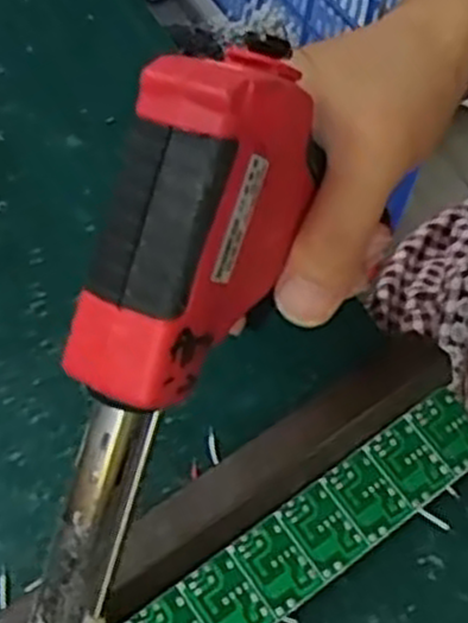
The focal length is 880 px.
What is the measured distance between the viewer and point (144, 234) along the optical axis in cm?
20.2

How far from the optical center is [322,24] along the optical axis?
114.9 centimetres

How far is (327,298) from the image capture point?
24.7cm

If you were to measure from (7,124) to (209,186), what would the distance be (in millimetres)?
210

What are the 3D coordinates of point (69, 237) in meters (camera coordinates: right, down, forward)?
(-0.066, -0.030, 0.354)

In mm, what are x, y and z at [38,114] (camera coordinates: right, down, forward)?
(-85, -86, 381)

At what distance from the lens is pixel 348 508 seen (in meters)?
0.291

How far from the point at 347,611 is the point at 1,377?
0.145 m

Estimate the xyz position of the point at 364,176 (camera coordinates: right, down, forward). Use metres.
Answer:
(0.036, -0.038, 0.241)

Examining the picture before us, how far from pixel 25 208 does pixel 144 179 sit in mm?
169

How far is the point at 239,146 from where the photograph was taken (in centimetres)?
20.1

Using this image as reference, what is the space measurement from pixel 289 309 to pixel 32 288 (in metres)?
0.132

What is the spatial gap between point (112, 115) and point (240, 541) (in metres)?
0.197

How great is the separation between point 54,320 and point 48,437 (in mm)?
46

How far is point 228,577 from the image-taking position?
10.95 inches

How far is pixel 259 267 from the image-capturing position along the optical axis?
0.775ft

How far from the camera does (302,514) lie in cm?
28.9

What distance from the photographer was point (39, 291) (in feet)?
1.116
